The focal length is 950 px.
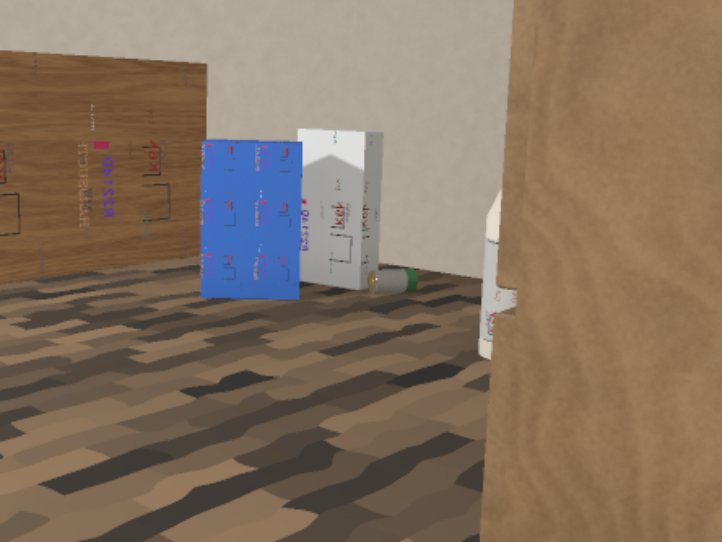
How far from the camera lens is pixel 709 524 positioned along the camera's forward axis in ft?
0.929

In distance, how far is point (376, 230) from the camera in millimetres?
1076

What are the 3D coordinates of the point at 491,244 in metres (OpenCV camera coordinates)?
(0.106, -0.021, 0.782)

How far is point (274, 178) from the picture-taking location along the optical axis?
3.200 feet

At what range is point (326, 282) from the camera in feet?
3.560

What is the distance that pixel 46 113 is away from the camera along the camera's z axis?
3.965 ft

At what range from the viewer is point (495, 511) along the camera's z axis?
332 millimetres

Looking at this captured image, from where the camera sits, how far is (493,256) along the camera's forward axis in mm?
781

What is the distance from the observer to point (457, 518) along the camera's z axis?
1.592 ft
